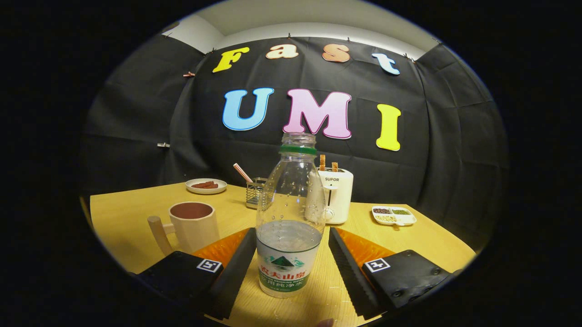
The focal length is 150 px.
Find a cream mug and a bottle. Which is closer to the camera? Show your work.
Cream mug: pixel (193, 224), depth ≈ 16.2 cm
Bottle: pixel (291, 218), depth ≈ 11.3 cm
Depths: 11.3 < 16.2
Closer: bottle
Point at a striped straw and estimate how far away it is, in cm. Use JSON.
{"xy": [242, 172], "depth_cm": 45.7}
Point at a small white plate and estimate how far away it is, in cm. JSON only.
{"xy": [206, 191], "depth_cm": 53.8}
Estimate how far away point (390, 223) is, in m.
0.354
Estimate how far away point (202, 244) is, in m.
0.170
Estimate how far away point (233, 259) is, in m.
0.081
